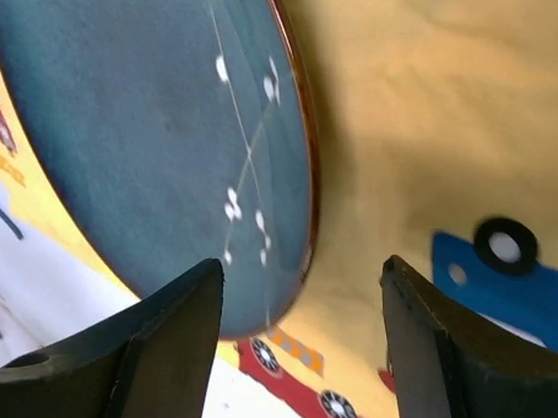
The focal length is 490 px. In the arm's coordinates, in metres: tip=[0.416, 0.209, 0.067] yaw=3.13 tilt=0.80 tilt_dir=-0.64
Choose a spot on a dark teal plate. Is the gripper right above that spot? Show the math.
Dark teal plate: pixel (149, 60)
Where the gripper would land: (313, 257)
Offset right in the image ≈ -0.101 m
Offset up in the image ≈ 0.050 m
Image right, in the arm's axes = (cos(yaw), sin(yaw)) = (cos(3.13), sin(3.13)) = (-1.000, 0.012)
Image up, in the arm's axes = (-sin(yaw), cos(yaw)) = (-0.012, -1.000)
Move = offset right * image right + offset up * image up = -0.101 * (-1.000, 0.012) + 0.050 * (-0.012, -1.000) = (0.100, -0.051) m
Goal = tip + move = (0.416, 0.209) + (0.100, -0.051) = (0.516, 0.158) m
Length of the move = sqrt(0.100^2 + (-0.051)^2) = 0.112 m
Lined up (within 0.02 m)? 0.112 >= 0.02, so no
